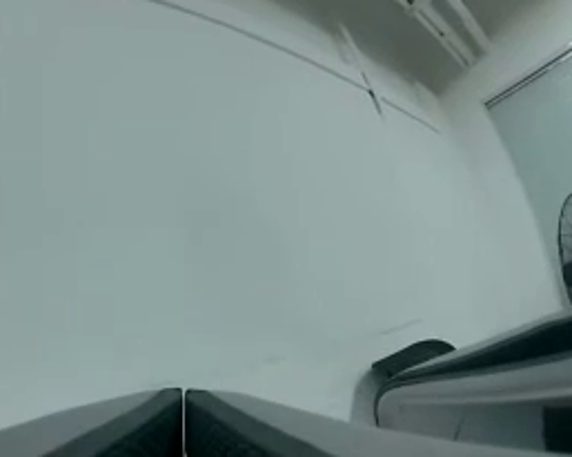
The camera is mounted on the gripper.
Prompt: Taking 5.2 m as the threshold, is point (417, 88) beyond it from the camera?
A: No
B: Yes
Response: A

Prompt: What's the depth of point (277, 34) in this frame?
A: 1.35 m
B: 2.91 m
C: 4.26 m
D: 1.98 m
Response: A

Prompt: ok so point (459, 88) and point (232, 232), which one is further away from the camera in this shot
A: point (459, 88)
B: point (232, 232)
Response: A

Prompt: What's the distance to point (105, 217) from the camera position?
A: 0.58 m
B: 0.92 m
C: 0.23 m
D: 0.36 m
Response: A

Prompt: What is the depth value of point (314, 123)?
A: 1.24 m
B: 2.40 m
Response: A

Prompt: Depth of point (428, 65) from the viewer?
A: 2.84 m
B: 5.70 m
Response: A

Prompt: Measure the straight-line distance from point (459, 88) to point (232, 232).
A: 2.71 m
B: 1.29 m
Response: A

